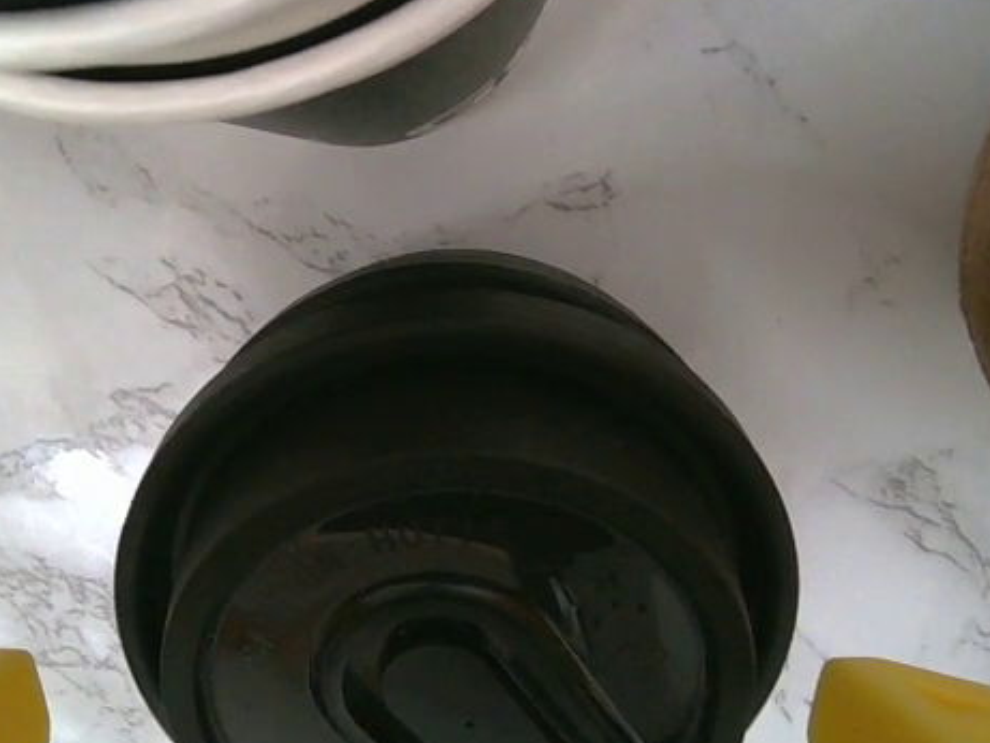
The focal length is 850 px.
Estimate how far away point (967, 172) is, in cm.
15.7
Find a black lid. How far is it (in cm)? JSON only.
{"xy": [458, 555], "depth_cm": 9.2}
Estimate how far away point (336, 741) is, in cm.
10.4
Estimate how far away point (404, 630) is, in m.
0.096
